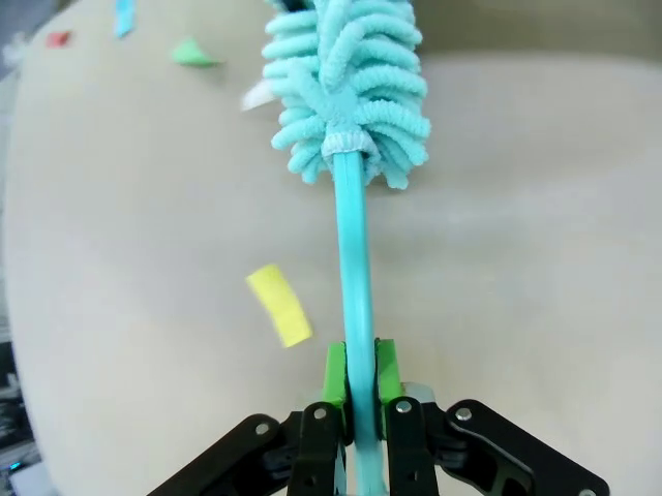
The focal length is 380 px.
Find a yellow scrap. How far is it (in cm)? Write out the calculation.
Location: (278, 306)
Opposite edges: (260, 269), (302, 341)
Apparent size = √((302 - 260)² + (341 - 269)²) = 83 px
Physical size ≈ 5.2 cm
Distance = focal length · physical size / apparent size = 380 · 5.2 / 83 = 23.8 cm
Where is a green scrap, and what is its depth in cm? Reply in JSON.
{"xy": [191, 53], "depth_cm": 24.0}
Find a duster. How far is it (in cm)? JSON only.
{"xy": [348, 73], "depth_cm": 12.0}
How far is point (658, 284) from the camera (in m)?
0.176
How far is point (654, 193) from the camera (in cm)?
17.6
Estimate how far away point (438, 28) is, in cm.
20.6
